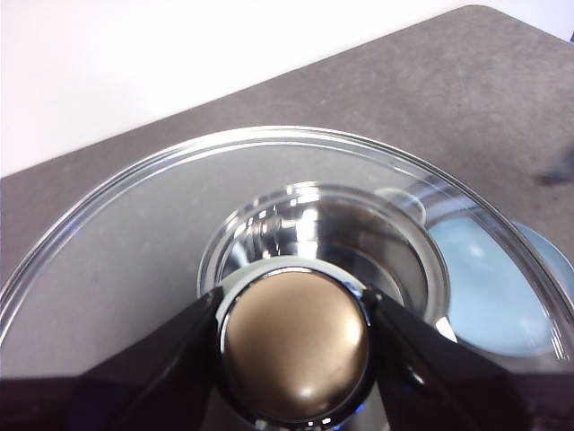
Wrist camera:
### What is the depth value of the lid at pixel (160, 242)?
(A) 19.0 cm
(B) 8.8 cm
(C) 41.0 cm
A

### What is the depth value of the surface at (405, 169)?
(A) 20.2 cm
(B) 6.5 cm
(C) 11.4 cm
A

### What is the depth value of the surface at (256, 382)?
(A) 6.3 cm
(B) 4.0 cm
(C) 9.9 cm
C

